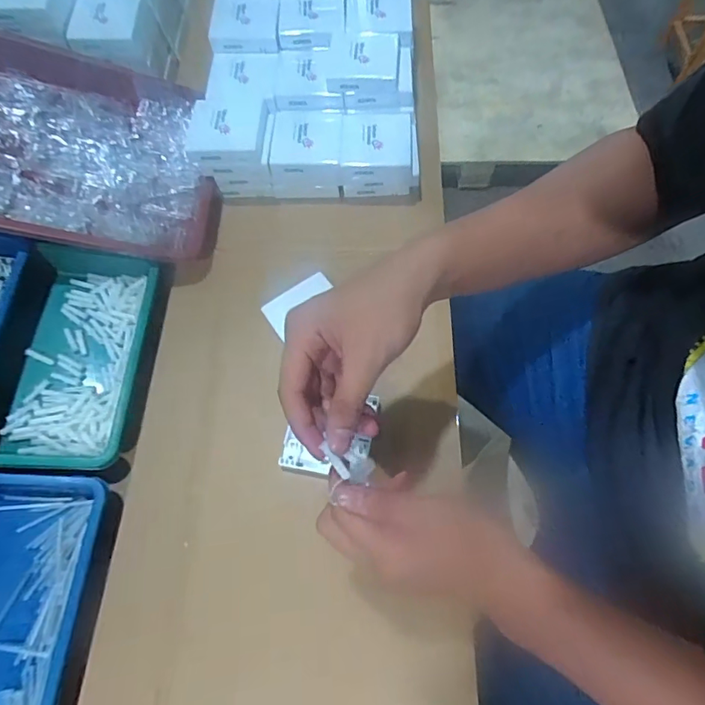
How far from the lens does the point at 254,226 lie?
23.81 inches

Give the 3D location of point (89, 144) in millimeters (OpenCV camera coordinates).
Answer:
(-311, -249, 562)

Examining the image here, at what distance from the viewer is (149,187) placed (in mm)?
578

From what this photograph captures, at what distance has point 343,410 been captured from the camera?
0.995ft

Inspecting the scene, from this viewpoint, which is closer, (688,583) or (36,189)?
(688,583)

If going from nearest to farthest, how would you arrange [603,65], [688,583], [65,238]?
[688,583] < [65,238] < [603,65]

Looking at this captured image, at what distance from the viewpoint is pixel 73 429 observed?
489 millimetres

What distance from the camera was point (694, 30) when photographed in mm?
1719

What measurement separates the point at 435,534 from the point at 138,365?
36.8cm

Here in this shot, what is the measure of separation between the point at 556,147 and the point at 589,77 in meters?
0.384

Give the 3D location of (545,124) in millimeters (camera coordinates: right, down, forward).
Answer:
(636, -750, 1475)

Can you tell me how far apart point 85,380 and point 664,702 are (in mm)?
550

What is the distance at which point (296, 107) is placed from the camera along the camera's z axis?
0.576 meters

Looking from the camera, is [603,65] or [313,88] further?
[603,65]

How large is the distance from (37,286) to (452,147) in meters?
1.237

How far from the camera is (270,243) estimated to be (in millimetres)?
590

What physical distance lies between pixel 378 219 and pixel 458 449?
11.93 inches

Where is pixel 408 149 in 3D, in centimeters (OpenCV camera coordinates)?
(7.1, -25.3, 56.8)

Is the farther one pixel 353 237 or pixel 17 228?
pixel 353 237

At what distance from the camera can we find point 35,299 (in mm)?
526

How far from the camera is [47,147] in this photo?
553mm

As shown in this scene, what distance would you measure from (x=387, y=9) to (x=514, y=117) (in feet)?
3.563

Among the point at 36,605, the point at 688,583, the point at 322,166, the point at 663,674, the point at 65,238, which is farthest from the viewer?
the point at 322,166
